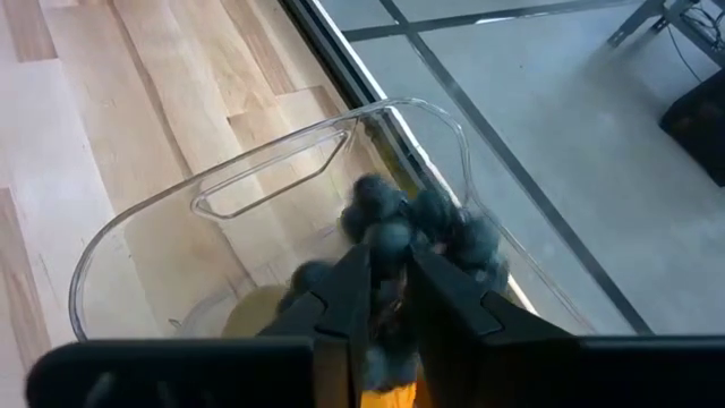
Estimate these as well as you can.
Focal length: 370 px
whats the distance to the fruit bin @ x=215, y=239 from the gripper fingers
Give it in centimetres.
15.7 centimetres
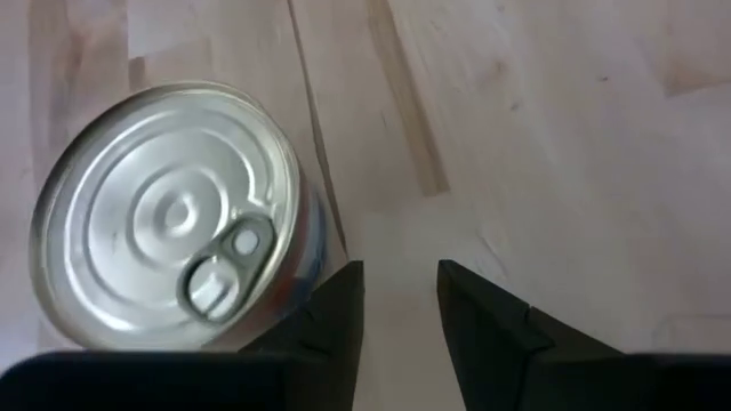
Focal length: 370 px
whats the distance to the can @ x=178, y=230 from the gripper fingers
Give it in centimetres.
6.6 centimetres
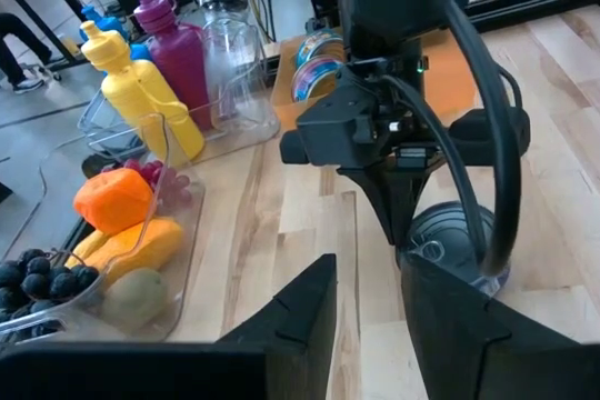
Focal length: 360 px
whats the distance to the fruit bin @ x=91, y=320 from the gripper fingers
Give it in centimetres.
29.7 centimetres
